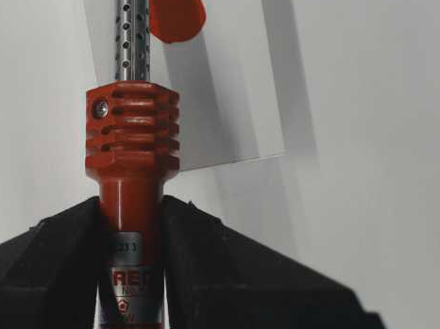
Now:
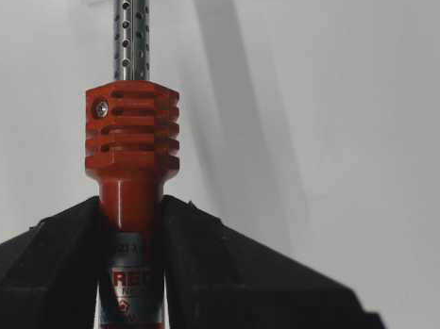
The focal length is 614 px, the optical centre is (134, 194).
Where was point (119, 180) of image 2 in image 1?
moved
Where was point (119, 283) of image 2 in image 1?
moved
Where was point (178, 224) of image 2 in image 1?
on the gripper
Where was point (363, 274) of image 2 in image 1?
out of view
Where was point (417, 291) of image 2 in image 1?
out of view
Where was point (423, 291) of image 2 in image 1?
out of view
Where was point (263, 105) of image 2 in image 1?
hidden
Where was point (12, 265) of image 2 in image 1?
on the gripper
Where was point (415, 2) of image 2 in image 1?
out of view
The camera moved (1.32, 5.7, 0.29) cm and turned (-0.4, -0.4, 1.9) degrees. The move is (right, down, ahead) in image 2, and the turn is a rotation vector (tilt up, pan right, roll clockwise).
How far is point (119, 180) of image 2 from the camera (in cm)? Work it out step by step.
Match in image 1: it moved, so can't triangulate
Depth ≈ 15.2 cm
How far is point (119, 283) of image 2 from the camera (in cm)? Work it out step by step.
Match in image 1: it moved, so can't triangulate
Depth ≈ 14.7 cm
